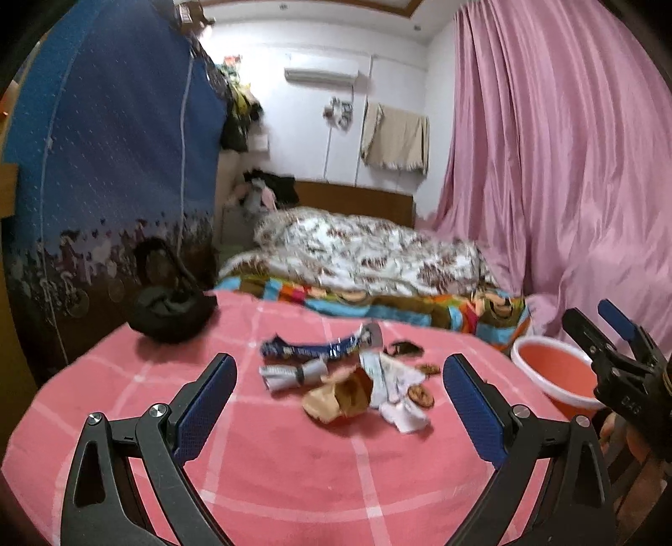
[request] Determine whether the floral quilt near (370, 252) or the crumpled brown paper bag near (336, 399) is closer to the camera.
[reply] The crumpled brown paper bag.
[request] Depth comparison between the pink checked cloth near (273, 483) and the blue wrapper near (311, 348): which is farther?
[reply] The blue wrapper.
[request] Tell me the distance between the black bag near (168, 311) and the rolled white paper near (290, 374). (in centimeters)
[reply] 14.9 cm.
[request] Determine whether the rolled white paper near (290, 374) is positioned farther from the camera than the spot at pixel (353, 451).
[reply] Yes.
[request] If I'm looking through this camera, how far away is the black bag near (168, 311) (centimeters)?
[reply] 23.5 cm.
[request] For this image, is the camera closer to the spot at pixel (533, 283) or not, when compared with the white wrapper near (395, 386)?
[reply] No.
